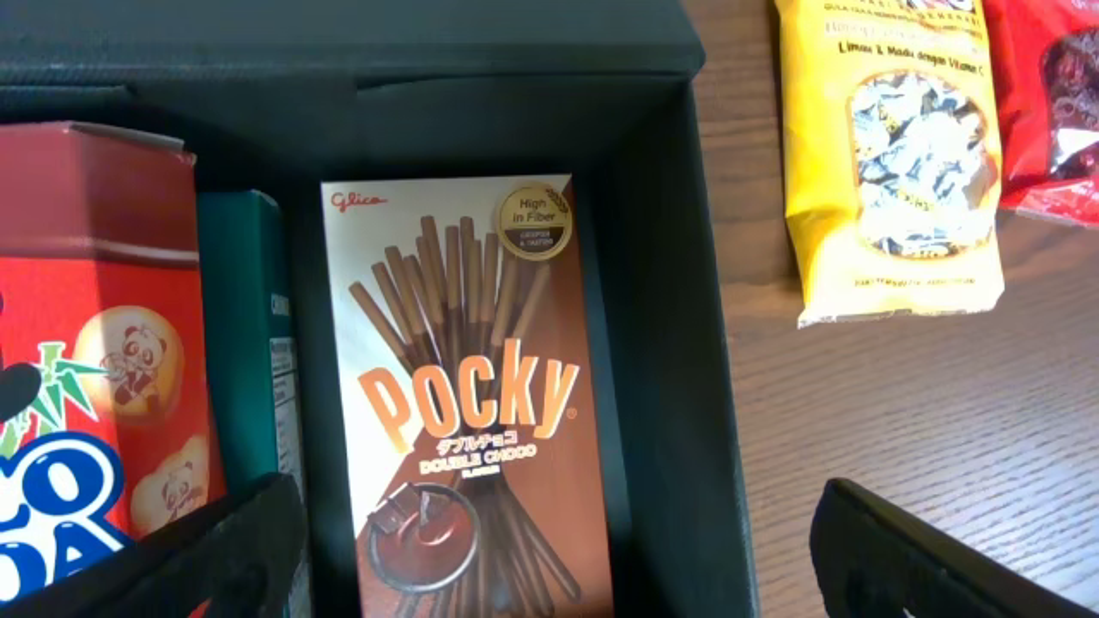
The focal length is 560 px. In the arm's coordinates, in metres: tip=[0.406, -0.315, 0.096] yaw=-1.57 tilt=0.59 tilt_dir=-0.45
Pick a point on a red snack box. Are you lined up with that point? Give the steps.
Red snack box: at (97, 344)
Spot straight below the gripper: (479, 437)
Error right in the picture ≈ -0.074 m
Error up in the picture ≈ 0.027 m
Picture right, in the arm's axes = (cos(yaw), sin(yaw)) = (cos(-1.57), sin(-1.57)) = (0.001, -1.000)
Picture up, in the arm's axes = (-sin(yaw), cos(yaw)) = (1.000, 0.001)
Move = error right × picture right + error up × picture up = -0.074 × (0.001, -1.000) + 0.027 × (1.000, 0.001) = (0.027, 0.074) m
Goal = tip + move = (0.406, -0.315) + (0.027, 0.074) = (0.433, -0.241) m
Distance to move = √(0.027² + 0.074²) = 0.079 m
Lined up (within 0.02 m)? 0.079 ≥ 0.02, so no
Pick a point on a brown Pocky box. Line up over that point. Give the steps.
Brown Pocky box: at (464, 405)
Spot straight below the gripper: (479, 437)
Error right in the picture ≈ -0.005 m
Error up in the picture ≈ 0.010 m
Picture right, in the arm's axes = (cos(yaw), sin(yaw)) = (cos(-1.57), sin(-1.57)) = (0.001, -1.000)
Picture up, in the arm's axes = (-sin(yaw), cos(yaw)) = (1.000, 0.001)
Move = error right × picture right + error up × picture up = -0.005 × (0.001, -1.000) + 0.010 × (1.000, 0.001) = (0.010, 0.005) m
Goal = tip + move = (0.406, -0.315) + (0.010, 0.005) = (0.416, -0.310) m
Distance to move = √(0.010² + 0.005²) = 0.011 m
Lined up to begin with (within 0.02 m)? 0.011 < 0.02, so yes
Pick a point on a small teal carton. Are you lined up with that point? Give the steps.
Small teal carton: at (241, 344)
Spot straight below the gripper: (479, 437)
Error right in the picture ≈ -0.063 m
Error up in the picture ≈ 0.027 m
Picture right, in the arm's axes = (cos(yaw), sin(yaw)) = (cos(-1.57), sin(-1.57)) = (0.001, -1.000)
Picture up, in the arm's axes = (-sin(yaw), cos(yaw)) = (1.000, 0.001)
Move = error right × picture right + error up × picture up = -0.063 × (0.001, -1.000) + 0.027 × (1.000, 0.001) = (0.027, 0.063) m
Goal = tip + move = (0.406, -0.315) + (0.027, 0.063) = (0.433, -0.252) m
Distance to move = √(0.027² + 0.063²) = 0.069 m
Lined up (within 0.02 m)? 0.069 ≥ 0.02, so no
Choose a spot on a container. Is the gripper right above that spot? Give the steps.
Container: at (661, 258)
Spot straight below the gripper: (479, 437)
Error right in the picture ≈ 0.043 m
Error up in the picture ≈ 0.052 m
Picture right, in the arm's axes = (cos(yaw), sin(yaw)) = (cos(-1.57), sin(-1.57)) = (0.001, -1.000)
Picture up, in the arm's axes = (-sin(yaw), cos(yaw)) = (1.000, 0.001)
Move = error right × picture right + error up × picture up = 0.043 × (0.001, -1.000) + 0.052 × (1.000, 0.001) = (0.052, -0.043) m
Goal = tip + move = (0.406, -0.315) + (0.052, -0.043) = (0.458, -0.358) m
Distance to move = √(0.052² + (-0.043)²) = 0.067 m
Lined up (within 0.02 m)? 0.067 ≥ 0.02, so no
